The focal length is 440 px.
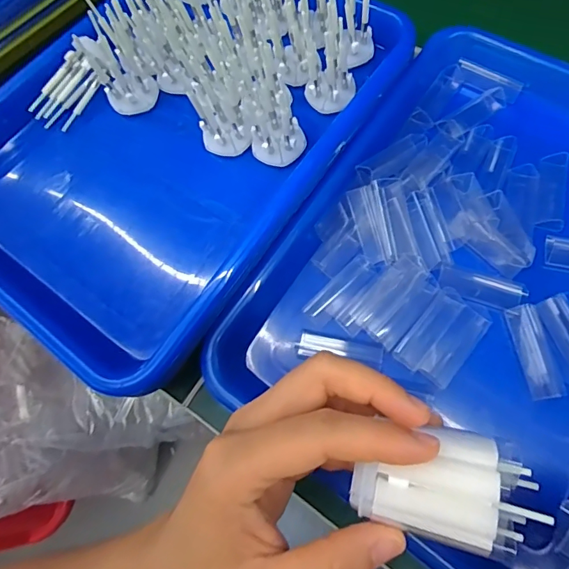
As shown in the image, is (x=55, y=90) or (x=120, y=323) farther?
(x=55, y=90)

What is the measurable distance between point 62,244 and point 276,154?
0.525ft

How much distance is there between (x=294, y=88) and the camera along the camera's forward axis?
327 millimetres

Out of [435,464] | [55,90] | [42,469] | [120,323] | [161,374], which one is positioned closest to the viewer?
[435,464]

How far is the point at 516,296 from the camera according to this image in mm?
275

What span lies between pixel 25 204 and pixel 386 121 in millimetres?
272

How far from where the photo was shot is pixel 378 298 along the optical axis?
0.951 feet

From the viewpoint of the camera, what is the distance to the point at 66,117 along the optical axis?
35.3cm

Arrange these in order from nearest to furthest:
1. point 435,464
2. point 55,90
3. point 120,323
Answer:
point 435,464
point 120,323
point 55,90

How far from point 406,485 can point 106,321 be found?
20.5 centimetres

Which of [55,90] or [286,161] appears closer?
[286,161]

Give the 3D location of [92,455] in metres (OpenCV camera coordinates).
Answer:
(-0.293, 0.255, 0.775)

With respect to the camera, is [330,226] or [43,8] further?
[43,8]

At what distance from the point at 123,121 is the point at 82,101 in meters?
0.039

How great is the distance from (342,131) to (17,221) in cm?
23.9

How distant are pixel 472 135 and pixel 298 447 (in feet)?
0.857

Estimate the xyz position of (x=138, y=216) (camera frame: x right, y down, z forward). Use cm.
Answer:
(-10.2, -5.1, 32.1)

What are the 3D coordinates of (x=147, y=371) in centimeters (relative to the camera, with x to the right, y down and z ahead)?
(-7.4, 4.5, 26.4)

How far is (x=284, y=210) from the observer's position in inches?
11.28

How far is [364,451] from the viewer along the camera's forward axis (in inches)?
6.90

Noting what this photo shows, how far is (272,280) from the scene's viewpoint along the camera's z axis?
0.294 metres

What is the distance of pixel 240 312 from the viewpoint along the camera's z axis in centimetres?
28.7

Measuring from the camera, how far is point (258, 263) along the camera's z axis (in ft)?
0.942
